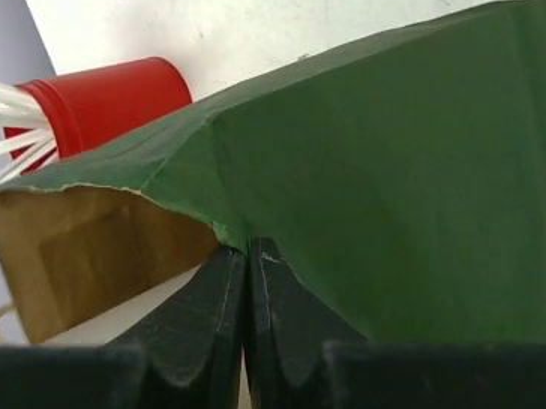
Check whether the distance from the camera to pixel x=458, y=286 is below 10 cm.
no
